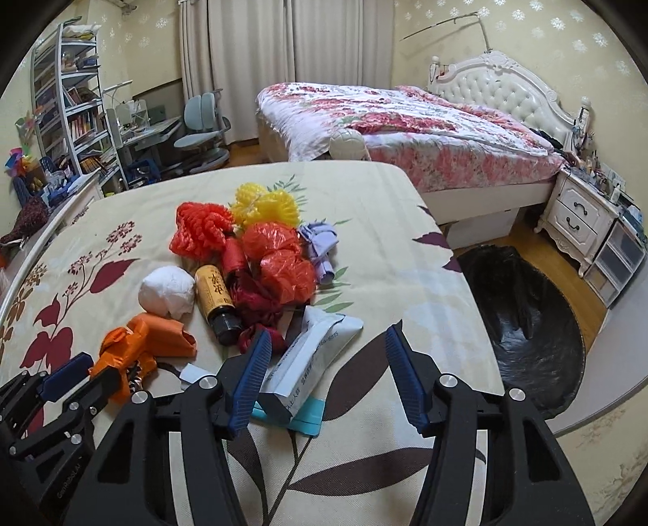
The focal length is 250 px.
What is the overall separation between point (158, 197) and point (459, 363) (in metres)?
0.47

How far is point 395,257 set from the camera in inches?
8.97

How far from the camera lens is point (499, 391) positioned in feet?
0.45

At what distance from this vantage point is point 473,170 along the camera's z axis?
779mm

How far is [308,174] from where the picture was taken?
358mm

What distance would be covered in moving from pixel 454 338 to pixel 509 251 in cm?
26.5

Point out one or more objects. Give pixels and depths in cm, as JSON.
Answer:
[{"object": "black bag", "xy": [527, 316], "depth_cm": 31.9}, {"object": "white-and-grey flat pouch", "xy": [312, 356], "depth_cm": 12.6}]

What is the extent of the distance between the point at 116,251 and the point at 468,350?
1.335 ft

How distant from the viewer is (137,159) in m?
1.55

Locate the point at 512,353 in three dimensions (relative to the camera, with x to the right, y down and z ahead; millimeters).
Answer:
(294, 129, 300)

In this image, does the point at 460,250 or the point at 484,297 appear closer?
the point at 484,297

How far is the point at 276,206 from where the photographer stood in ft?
0.68

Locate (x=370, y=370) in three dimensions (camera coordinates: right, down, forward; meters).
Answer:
(0.028, 0.064, 0.153)

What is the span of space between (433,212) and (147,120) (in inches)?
111.94

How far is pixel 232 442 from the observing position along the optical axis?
115 mm

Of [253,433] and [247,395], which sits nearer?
[247,395]

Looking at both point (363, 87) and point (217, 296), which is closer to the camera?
point (217, 296)

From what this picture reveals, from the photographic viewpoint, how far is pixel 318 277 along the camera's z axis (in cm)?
19.8
